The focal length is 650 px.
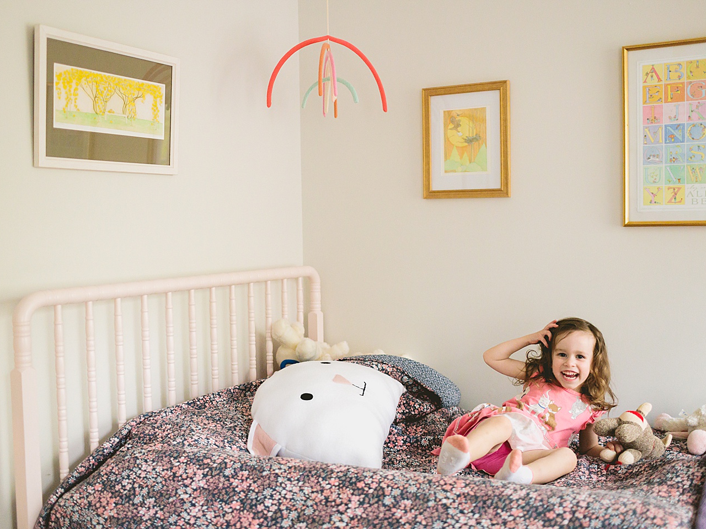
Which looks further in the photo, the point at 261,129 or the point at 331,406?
the point at 261,129

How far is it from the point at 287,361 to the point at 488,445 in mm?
838

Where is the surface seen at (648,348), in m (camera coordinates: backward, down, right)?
(-2.03, 0.26, 0.92)

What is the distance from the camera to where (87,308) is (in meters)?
1.67

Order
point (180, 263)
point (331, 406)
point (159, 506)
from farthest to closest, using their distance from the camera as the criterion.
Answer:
point (180, 263)
point (331, 406)
point (159, 506)

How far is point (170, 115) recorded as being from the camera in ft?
6.45

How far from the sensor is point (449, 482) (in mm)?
1282

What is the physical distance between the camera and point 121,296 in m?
1.74

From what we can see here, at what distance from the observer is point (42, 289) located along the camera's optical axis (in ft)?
5.45

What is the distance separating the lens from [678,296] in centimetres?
198

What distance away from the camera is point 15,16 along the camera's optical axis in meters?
1.59

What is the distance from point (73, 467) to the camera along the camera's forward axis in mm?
1733

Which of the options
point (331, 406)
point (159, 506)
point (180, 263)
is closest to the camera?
point (159, 506)

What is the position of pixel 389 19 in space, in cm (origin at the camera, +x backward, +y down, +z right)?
(-237, -90, 13)

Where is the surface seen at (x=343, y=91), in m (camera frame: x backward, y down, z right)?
(-2.49, -0.66, -0.03)

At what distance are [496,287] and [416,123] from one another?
0.66 metres

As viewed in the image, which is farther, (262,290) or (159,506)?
(262,290)

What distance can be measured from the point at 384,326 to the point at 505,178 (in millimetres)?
713

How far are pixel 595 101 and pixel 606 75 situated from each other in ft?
0.27

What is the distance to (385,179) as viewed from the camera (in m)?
2.42

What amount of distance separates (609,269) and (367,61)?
40.3 inches

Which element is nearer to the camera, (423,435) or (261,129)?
(423,435)

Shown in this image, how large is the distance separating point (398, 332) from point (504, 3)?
47.6 inches
